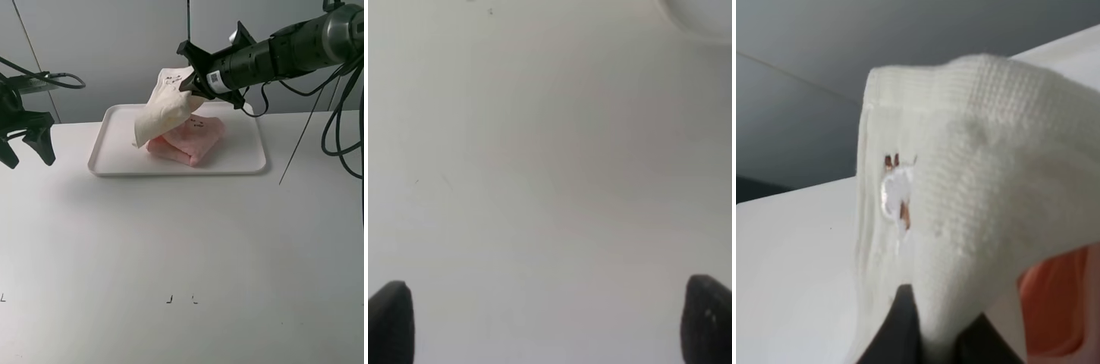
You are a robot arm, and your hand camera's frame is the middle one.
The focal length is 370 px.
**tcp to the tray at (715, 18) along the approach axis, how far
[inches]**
The tray at (715, 18) is 2.5 inches ahead.

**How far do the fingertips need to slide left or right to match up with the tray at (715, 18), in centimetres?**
7.1 centimetres to the right or so.

